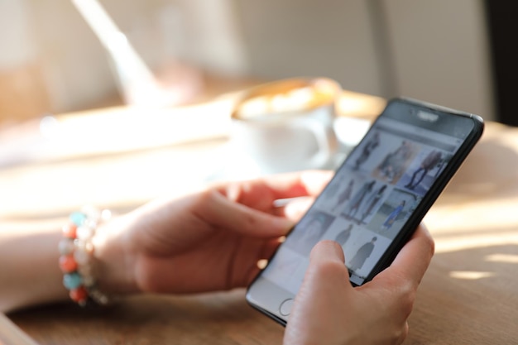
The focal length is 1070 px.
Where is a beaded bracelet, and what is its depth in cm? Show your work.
Position in the image: (81, 256)
Edges: (82, 208), (82, 306)
Apparent size = 306 - 208 = 98 px
Real size ≈ 5.9 cm
Depth = focal length × real size / apparent size = 1070 × 5.9 / 98 = 64.4 cm
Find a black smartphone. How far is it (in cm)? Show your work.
Position in the image: (372, 198)
Edges: (260, 310), (462, 112)
Apparent size = √((462 - 260)² + (310 - 112)²) = 283 px
Real size ≈ 15.3 cm
Depth = focal length × real size / apparent size = 1070 × 15.3 / 283 = 57.8 cm
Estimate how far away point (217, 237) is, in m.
0.639
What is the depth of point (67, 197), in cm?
81.4
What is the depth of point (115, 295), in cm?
64.8
